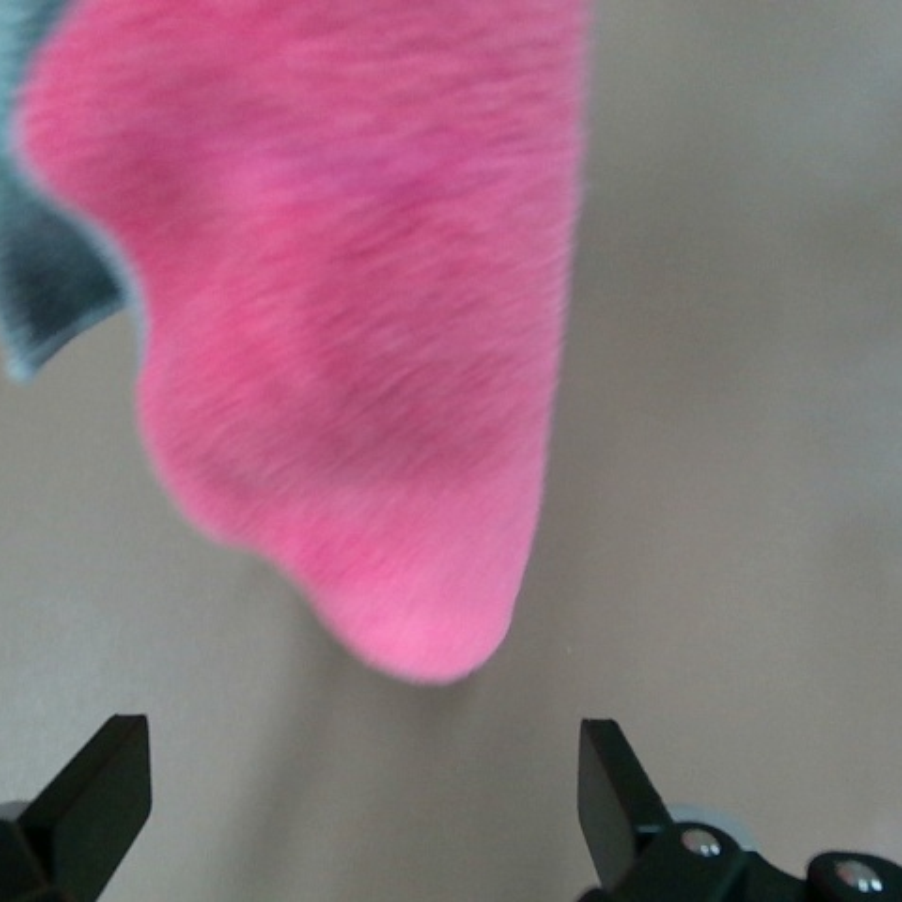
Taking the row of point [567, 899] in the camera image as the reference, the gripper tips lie above it.
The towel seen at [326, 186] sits 11.7 centimetres from the camera.
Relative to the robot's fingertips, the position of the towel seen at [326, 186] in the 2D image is higher.
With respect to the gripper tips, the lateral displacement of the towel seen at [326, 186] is 0.4 centimetres left.
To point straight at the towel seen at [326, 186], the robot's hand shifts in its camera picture up.
